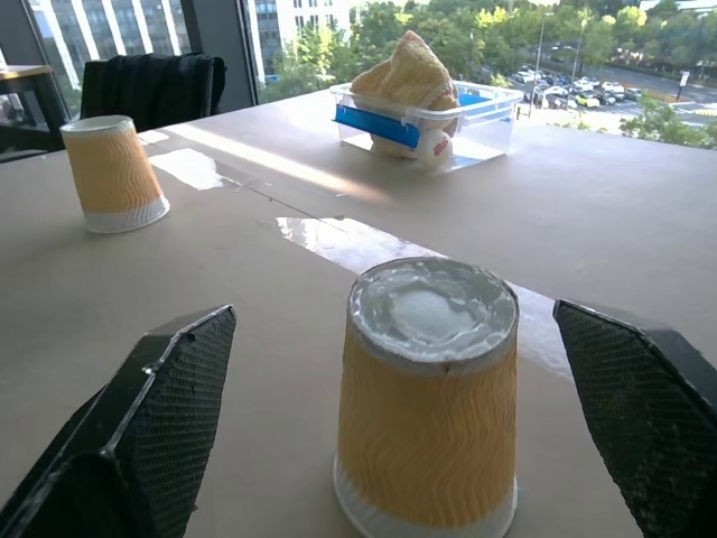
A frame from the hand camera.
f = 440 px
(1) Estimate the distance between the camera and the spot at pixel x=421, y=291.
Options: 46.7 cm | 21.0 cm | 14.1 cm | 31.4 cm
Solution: 14.1 cm
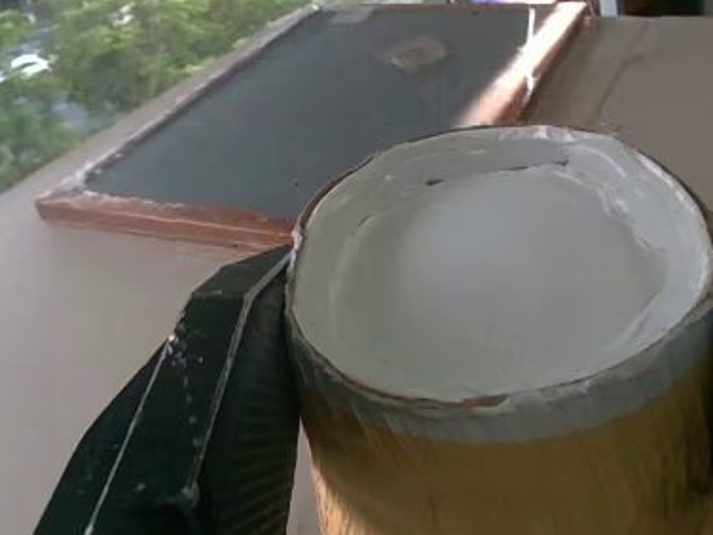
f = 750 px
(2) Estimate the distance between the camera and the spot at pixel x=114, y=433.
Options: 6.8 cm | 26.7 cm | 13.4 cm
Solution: 6.8 cm
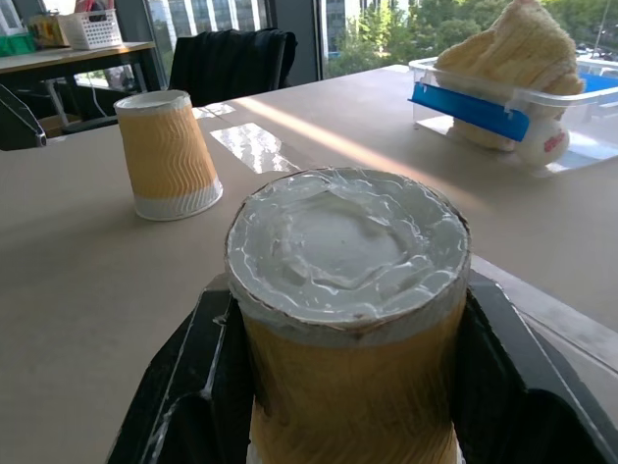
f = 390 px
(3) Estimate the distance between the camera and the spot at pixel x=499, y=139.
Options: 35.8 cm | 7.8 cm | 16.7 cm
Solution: 35.8 cm
